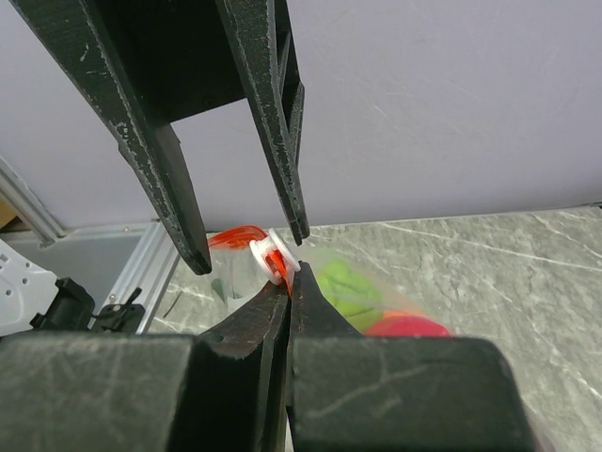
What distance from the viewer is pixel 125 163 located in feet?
2.051

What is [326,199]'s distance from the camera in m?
0.625

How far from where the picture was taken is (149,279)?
59.9 centimetres

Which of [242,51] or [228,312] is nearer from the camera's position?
[242,51]

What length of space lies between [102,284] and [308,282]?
1.987ft

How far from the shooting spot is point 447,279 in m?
0.502

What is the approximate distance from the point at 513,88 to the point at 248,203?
43.7cm

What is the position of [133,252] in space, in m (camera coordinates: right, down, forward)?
(-0.310, 0.051, 0.653)

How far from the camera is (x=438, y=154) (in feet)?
1.820

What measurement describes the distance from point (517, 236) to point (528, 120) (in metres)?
0.165

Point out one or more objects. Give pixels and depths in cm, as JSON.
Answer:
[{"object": "slider", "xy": [277, 256], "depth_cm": 13.3}]

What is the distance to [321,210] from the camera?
2.108 feet

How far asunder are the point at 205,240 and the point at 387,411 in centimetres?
10.1

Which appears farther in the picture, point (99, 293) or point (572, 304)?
point (99, 293)

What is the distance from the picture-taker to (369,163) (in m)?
0.574

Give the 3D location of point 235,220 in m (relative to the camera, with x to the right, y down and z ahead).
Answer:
(-0.135, -0.006, 0.687)

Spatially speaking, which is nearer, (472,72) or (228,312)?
(472,72)

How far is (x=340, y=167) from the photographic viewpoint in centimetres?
58.2
